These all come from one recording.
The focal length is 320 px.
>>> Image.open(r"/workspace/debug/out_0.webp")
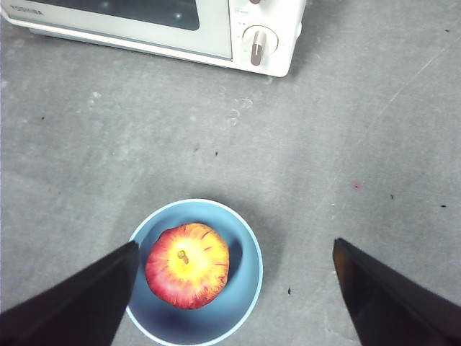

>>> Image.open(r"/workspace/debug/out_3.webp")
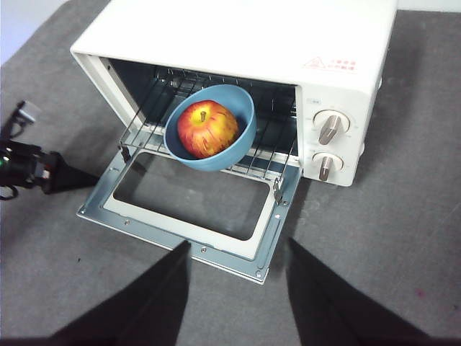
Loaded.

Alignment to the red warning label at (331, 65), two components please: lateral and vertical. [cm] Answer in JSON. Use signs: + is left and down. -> {"left_cm": -8.9, "down_cm": -5.5}
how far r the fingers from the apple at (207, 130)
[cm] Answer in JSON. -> {"estimate_cm": 27.7}
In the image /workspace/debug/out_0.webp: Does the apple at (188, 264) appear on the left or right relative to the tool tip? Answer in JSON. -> {"estimate": "left"}
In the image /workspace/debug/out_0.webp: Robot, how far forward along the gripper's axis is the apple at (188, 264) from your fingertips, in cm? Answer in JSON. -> {"estimate_cm": 11.7}
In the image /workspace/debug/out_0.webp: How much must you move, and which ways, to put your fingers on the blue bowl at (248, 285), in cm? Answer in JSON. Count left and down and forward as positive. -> {"left_cm": -1.0, "down_cm": 12.3, "forward_cm": 12.5}
